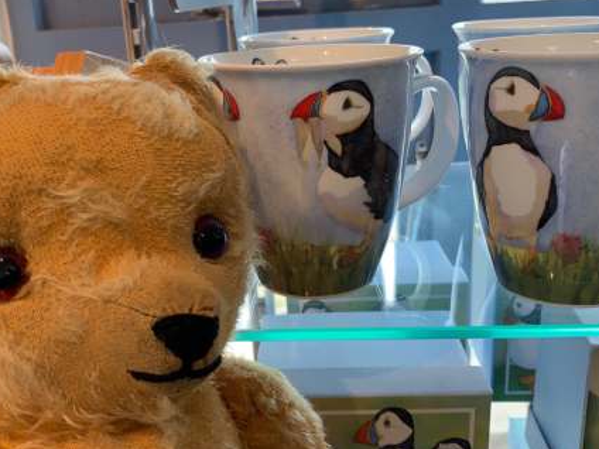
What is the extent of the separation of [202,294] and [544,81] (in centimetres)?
18

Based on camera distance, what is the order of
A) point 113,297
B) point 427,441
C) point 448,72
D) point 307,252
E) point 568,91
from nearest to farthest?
1. point 113,297
2. point 568,91
3. point 307,252
4. point 427,441
5. point 448,72

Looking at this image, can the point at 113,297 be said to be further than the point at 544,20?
No

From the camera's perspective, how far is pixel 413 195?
42cm

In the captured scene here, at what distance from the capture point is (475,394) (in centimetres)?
44

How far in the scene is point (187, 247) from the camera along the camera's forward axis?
10.7 inches

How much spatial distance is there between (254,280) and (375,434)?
17 centimetres

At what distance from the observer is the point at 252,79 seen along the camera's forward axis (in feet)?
1.11

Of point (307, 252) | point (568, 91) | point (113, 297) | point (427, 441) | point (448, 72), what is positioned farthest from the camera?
point (448, 72)

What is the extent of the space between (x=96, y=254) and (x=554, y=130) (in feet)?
0.67

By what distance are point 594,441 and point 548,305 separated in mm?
139

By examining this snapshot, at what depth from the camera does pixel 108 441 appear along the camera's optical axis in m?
0.29

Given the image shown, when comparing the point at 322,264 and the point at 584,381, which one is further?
the point at 584,381

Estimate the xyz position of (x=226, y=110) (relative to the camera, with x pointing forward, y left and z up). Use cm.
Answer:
(35, 3, 5)

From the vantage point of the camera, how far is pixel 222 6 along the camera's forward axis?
57 cm

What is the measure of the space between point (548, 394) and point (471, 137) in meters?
0.24

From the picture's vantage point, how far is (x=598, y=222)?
1.13 feet

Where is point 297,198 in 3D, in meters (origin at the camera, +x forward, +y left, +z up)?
(0.36, 0.00, 0.01)

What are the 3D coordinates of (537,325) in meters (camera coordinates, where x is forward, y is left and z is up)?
(0.38, -0.12, -0.05)

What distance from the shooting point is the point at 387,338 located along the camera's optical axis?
38 cm

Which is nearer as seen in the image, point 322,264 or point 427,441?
point 322,264

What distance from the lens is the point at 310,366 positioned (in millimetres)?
461

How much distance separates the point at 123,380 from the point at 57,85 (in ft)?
0.36
